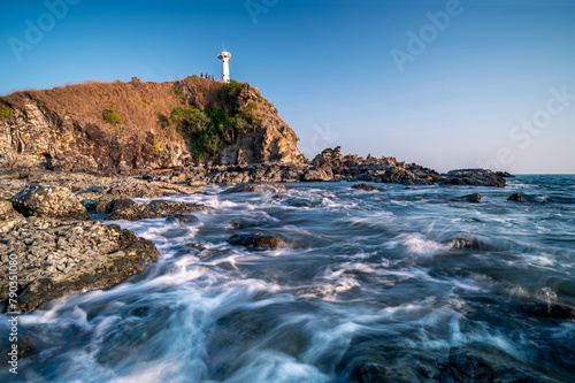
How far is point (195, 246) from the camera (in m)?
4.488
